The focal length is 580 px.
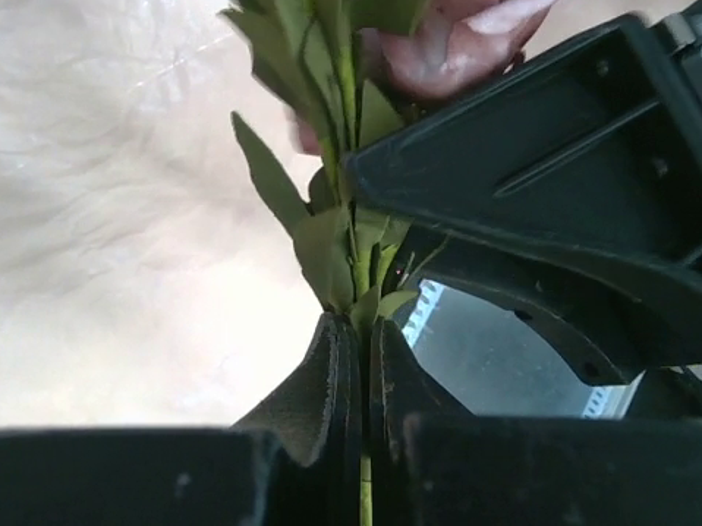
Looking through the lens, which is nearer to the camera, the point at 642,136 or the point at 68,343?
the point at 642,136

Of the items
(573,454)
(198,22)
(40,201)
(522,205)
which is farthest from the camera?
(198,22)

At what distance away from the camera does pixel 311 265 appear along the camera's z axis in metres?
0.143

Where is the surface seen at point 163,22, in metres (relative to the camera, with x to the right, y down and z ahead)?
(-0.090, -0.116, 0.277)

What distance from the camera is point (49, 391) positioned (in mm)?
282

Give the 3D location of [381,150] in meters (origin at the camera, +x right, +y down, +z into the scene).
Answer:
(0.007, -0.026, 0.130)

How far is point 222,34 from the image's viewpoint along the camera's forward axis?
296 millimetres

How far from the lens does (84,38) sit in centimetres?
25.7

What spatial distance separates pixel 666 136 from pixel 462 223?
0.194 ft

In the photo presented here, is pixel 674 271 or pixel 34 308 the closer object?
pixel 674 271

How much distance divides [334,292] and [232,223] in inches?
7.72

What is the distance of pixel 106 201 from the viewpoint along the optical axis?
27.8cm

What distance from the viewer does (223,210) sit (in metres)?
0.318

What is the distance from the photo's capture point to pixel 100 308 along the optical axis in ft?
0.946

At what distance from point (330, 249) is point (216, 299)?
205mm

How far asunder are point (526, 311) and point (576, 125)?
66 mm

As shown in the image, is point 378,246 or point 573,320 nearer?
point 378,246

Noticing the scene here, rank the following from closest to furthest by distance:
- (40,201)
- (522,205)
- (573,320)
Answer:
1. (522,205)
2. (573,320)
3. (40,201)

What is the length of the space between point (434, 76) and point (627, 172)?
57mm

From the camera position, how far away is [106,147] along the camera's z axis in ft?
0.895

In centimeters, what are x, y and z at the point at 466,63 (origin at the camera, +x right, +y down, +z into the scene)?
(2.8, -4.7, 13.5)

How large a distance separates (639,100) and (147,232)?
0.770 feet

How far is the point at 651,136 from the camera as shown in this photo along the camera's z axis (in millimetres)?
144
